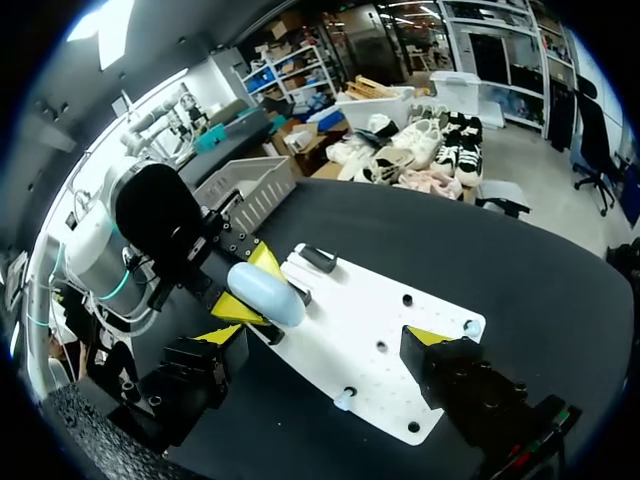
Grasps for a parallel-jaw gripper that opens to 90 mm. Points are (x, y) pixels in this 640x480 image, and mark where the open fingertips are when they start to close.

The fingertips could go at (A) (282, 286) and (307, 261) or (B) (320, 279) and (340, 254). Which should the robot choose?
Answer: B

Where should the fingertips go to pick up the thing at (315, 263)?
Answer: [[313, 275], [331, 251]]

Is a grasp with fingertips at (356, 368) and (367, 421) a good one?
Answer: No

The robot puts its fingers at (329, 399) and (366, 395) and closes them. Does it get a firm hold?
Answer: Yes

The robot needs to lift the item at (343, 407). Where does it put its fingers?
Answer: [[331, 397], [364, 397]]

